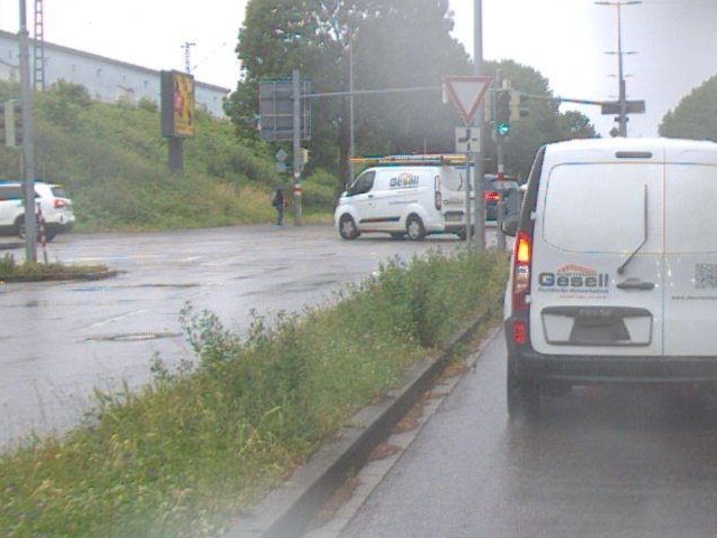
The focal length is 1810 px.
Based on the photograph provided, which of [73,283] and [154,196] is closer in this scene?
[73,283]

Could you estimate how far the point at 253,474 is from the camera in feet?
24.6

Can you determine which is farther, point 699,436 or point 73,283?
point 73,283

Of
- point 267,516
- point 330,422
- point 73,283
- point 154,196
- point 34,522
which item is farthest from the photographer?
point 154,196

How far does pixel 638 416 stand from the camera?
35.9ft

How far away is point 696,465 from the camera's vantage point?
10803mm

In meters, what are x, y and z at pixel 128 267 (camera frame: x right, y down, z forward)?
(-4.60, -0.05, 37.97)

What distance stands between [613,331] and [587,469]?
0.81m

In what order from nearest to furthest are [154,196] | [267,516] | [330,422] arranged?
[267,516], [330,422], [154,196]

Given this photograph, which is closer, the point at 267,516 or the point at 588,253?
the point at 267,516

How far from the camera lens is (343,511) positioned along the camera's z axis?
862cm

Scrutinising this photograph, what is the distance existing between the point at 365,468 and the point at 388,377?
85.0 inches

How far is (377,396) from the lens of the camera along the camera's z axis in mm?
11498

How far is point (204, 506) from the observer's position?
721 centimetres

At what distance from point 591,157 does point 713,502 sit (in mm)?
2151

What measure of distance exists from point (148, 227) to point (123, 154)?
520 cm

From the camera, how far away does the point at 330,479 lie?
876 centimetres

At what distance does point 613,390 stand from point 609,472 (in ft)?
1.54

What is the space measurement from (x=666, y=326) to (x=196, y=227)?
6442 cm

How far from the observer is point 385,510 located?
8539 mm

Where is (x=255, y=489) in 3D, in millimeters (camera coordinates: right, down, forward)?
(-425, 893, 7932)

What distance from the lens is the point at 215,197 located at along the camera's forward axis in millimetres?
80042

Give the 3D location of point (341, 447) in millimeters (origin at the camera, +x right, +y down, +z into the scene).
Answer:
(-82, 902, 9756)
